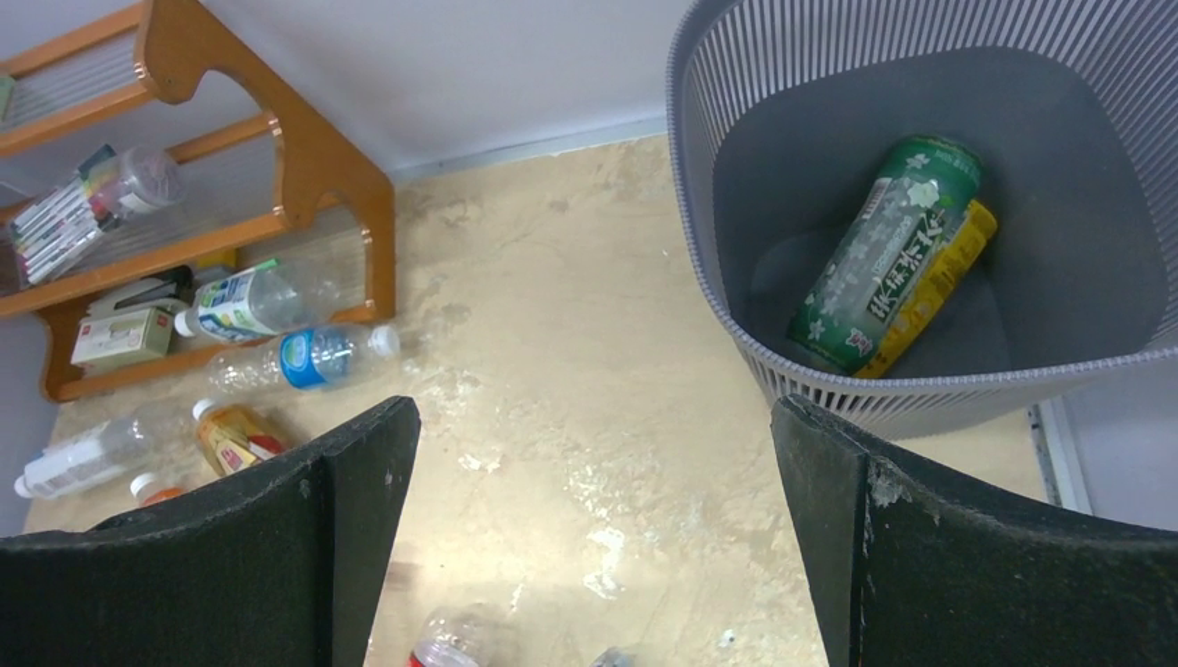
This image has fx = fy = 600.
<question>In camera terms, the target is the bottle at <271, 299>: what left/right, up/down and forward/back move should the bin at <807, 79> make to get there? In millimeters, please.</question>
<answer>481mm left, 128mm down, 235mm forward</answer>
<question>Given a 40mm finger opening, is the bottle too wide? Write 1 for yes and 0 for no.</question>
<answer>1</answer>
